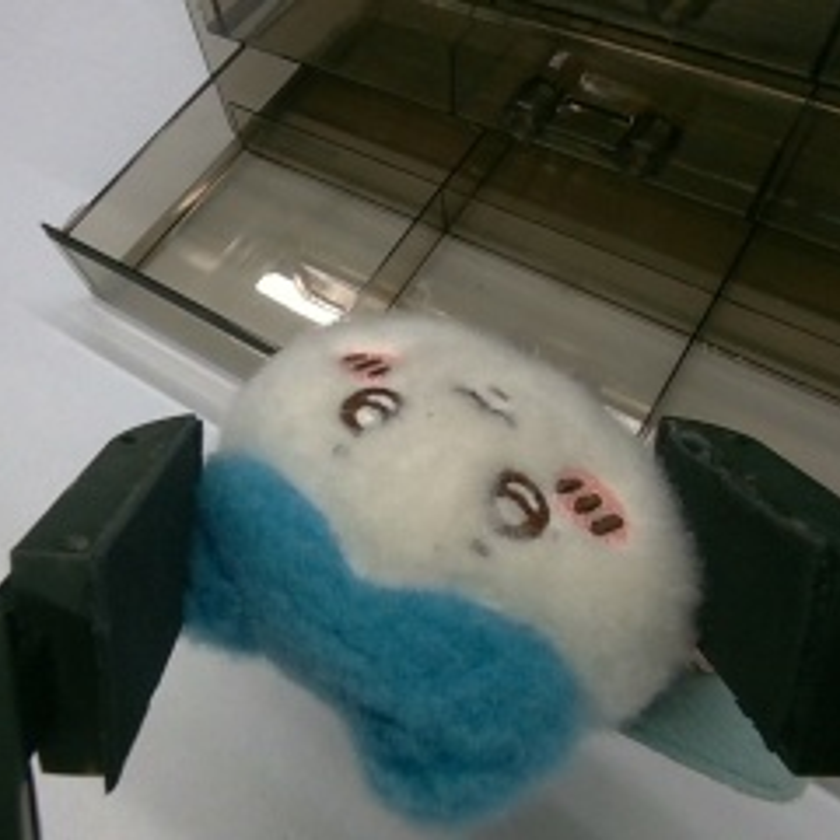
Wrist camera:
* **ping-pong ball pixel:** Ping-pong ball not found.
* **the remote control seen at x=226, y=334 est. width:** Not in view.
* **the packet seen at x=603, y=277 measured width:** Not in frame.
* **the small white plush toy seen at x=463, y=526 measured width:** 0.053 metres.
